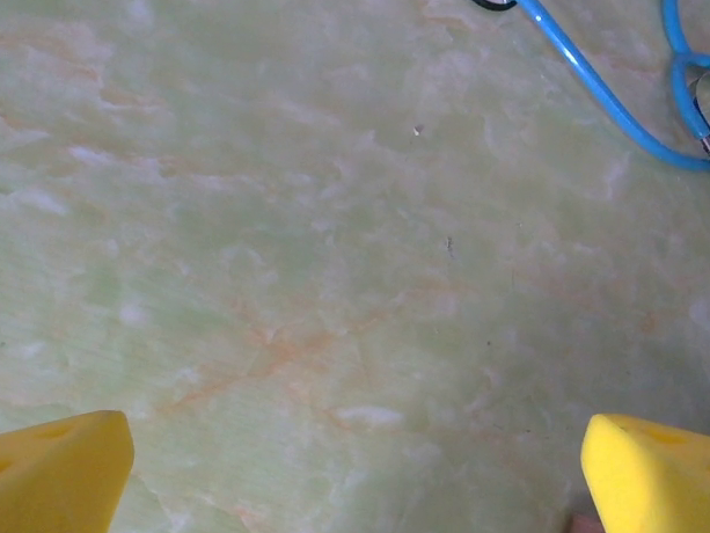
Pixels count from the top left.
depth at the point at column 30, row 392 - 16.3 centimeters
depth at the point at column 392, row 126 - 23.0 centimeters
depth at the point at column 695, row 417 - 26.1 centimeters
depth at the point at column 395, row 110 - 23.2 centimeters
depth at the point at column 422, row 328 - 21.6 centimeters
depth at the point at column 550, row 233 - 25.1 centimeters
